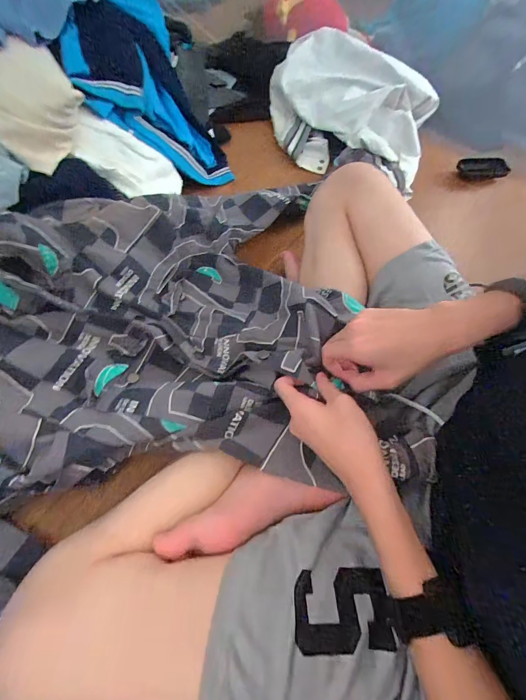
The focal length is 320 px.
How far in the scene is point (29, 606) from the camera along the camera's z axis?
0.263m

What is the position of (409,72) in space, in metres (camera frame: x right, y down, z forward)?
(0.343, -0.662, 0.714)

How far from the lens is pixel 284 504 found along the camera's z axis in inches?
13.94

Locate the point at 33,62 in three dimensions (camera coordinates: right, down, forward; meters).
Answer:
(-0.312, -0.392, 0.357)

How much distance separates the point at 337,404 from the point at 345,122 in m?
0.736

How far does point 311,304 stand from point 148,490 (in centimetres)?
28.8

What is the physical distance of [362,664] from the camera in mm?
297

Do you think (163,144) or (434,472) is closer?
(434,472)

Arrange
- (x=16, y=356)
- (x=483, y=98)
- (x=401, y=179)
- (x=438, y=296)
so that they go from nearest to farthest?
1. (x=16, y=356)
2. (x=438, y=296)
3. (x=401, y=179)
4. (x=483, y=98)

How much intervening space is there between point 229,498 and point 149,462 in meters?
0.123

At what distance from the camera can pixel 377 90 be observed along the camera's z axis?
709 mm

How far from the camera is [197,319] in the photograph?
1.568ft

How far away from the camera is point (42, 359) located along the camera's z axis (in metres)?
0.368

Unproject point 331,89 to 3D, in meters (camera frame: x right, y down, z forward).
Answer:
(0.165, -0.639, 0.721)

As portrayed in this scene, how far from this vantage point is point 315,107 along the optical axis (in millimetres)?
731

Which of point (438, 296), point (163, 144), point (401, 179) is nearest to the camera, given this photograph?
point (438, 296)

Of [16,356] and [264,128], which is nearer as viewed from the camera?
[16,356]

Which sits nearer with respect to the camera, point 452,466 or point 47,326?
point 452,466

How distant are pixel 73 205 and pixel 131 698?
514 mm

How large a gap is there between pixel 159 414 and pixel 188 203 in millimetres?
376

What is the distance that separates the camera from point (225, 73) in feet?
2.587

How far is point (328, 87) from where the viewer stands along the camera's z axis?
2.362 feet

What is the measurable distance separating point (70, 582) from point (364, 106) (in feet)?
3.197
